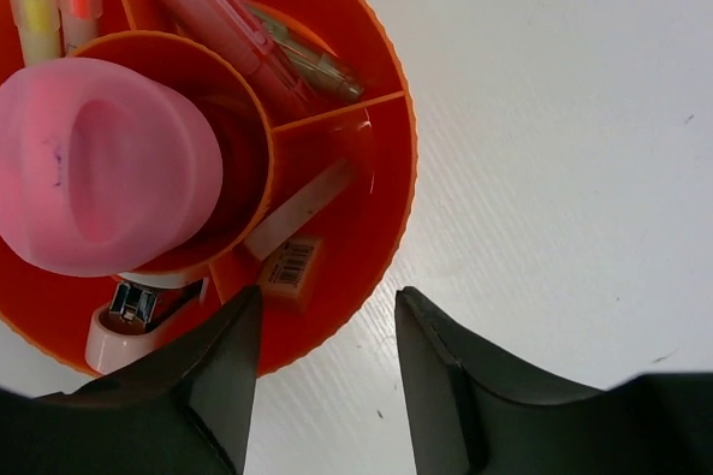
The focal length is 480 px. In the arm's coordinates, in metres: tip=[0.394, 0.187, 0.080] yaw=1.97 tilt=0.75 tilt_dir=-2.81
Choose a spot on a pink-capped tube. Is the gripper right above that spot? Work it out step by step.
Pink-capped tube: pixel (94, 164)
Spot straight below the gripper: (324, 279)
Offset right in the image ≈ -0.043 m
Offset up in the image ≈ 0.040 m
Image right, in the arm's axes = (cos(yaw), sin(yaw)) = (cos(1.97), sin(1.97)) = (-0.389, 0.921)
Image up, in the arm's axes = (-sin(yaw), cos(yaw)) = (-0.921, -0.389)
Move = offset right × image right + offset up × image up = -0.043 × (-0.389, 0.921) + 0.040 × (-0.921, -0.389) = (-0.020, -0.055) m
Goal = tip + move = (0.394, 0.187) + (-0.020, -0.055) = (0.374, 0.132) m
Length of the move = √((-0.020)² + (-0.055)²) = 0.059 m
Lined up (within 0.02 m)? 0.059 ≥ 0.02, so no
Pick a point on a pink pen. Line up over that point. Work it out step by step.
Pink pen: pixel (221, 18)
Spot straight below the gripper: (324, 279)
Offset right in the image ≈ -0.033 m
Offset up in the image ≈ 0.089 m
Image right, in the arm's axes = (cos(yaw), sin(yaw)) = (cos(1.97), sin(1.97)) = (-0.389, 0.921)
Image up, in the arm's axes = (-sin(yaw), cos(yaw)) = (-0.921, -0.389)
Move = offset right × image right + offset up × image up = -0.033 × (-0.389, 0.921) + 0.089 × (-0.921, -0.389) = (-0.069, -0.065) m
Goal = tip + move = (0.394, 0.187) + (-0.069, -0.065) = (0.325, 0.122) m
Length of the move = √((-0.069)² + (-0.065)²) = 0.095 m
Already lined up (within 0.02 m)? 0.095 ≥ 0.02, so no
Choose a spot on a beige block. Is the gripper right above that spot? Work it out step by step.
Beige block: pixel (290, 269)
Spot straight below the gripper: (324, 279)
Offset right in the image ≈ -0.012 m
Offset up in the image ≈ 0.004 m
Image right, in the arm's axes = (cos(yaw), sin(yaw)) = (cos(1.97), sin(1.97)) = (-0.389, 0.921)
Image up, in the arm's axes = (-sin(yaw), cos(yaw)) = (-0.921, -0.389)
Move = offset right × image right + offset up × image up = -0.012 × (-0.389, 0.921) + 0.004 × (-0.921, -0.389) = (0.001, -0.013) m
Goal = tip + move = (0.394, 0.187) + (0.001, -0.013) = (0.395, 0.174) m
Length of the move = √(0.001² + (-0.013)²) = 0.013 m
Lined up (within 0.02 m)? 0.013 < 0.02, so yes
